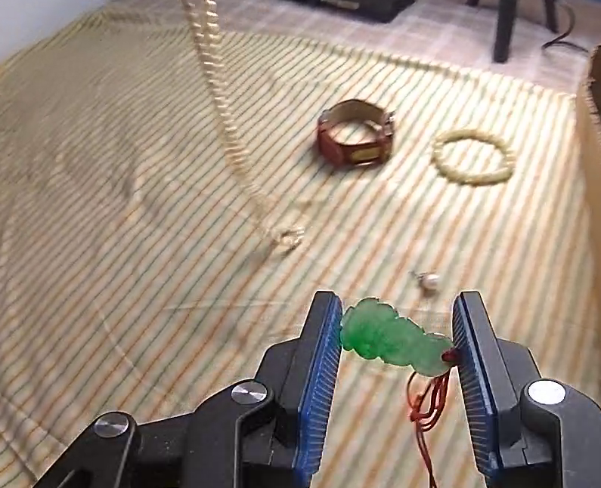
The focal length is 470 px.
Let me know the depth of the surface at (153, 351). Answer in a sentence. Along the camera's viewing axis, the surface at (153, 351) is 25.4 cm out.
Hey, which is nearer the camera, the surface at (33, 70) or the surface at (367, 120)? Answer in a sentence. In the comparison between the surface at (33, 70) and the surface at (367, 120), the closer to the camera is the surface at (367, 120).
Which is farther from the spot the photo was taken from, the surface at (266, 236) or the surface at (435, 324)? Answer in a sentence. Comparing how far the surface at (266, 236) and the surface at (435, 324) are from the camera, the farther is the surface at (266, 236).
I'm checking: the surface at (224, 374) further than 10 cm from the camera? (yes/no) yes
